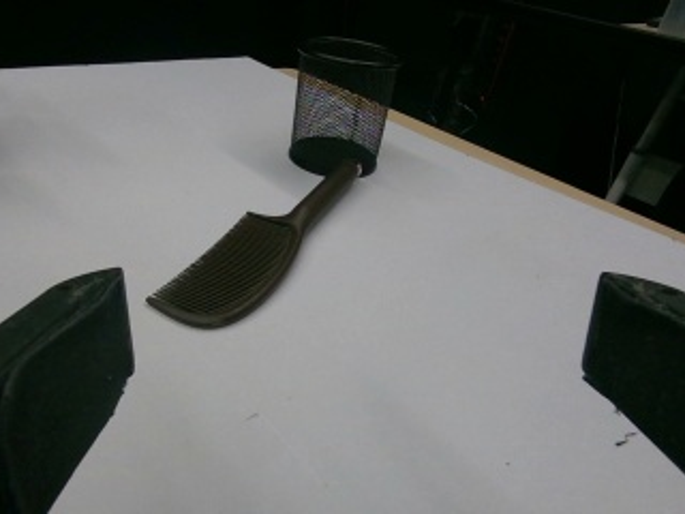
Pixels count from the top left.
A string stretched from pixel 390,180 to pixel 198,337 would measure 24.8 cm.
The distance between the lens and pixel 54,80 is 49.1 cm.
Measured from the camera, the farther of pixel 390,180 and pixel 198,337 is pixel 390,180.
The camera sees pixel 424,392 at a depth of 22.8 cm.
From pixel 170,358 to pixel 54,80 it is 43.7 cm.
